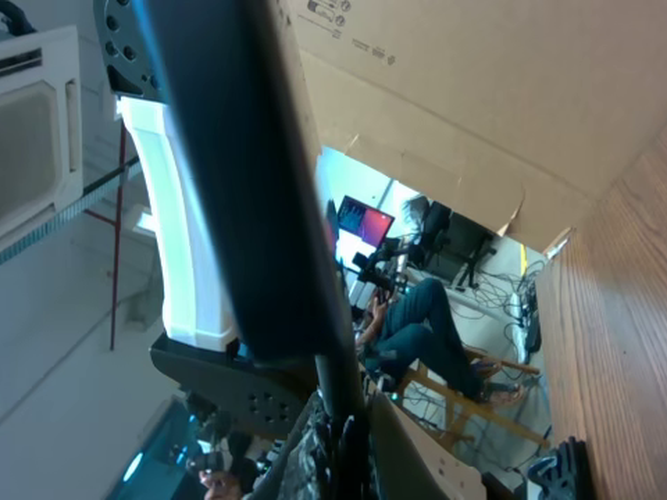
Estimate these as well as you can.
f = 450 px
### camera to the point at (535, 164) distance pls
It's roughly 30.7 in from the lens.

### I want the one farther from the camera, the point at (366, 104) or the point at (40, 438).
It's the point at (40, 438).

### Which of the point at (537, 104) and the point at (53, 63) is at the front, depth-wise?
The point at (537, 104), by the look of it.

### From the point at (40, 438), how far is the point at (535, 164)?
Looks like 194.3 in.

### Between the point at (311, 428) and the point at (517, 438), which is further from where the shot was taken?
the point at (517, 438)

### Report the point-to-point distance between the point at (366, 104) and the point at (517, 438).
That's roughly 83.5 in.

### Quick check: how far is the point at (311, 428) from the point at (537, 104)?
My estimate is 30.9 in.

